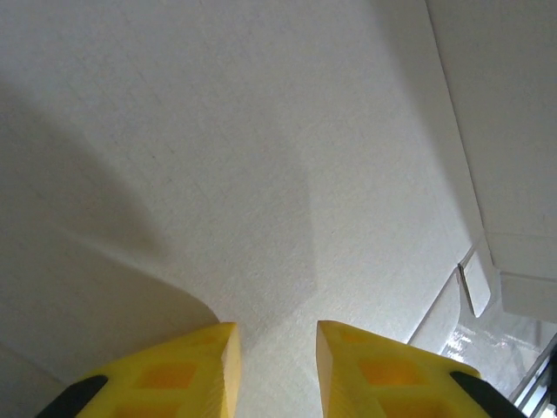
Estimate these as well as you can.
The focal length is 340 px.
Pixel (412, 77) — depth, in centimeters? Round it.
13 centimeters or so.

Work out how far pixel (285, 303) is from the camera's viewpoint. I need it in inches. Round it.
I'd say 4 inches.

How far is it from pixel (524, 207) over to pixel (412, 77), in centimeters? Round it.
Roughly 9 centimeters in a straight line.

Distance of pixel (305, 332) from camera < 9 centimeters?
Nope.

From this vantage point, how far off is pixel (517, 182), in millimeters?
Depth: 154 millimeters.

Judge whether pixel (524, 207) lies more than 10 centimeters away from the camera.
Yep.

